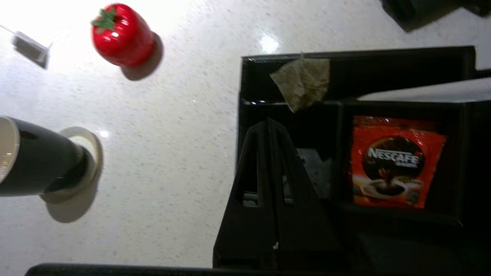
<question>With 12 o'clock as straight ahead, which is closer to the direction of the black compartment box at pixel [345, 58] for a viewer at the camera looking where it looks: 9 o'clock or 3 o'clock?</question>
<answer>3 o'clock</answer>
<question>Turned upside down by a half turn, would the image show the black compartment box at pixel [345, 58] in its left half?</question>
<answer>yes</answer>
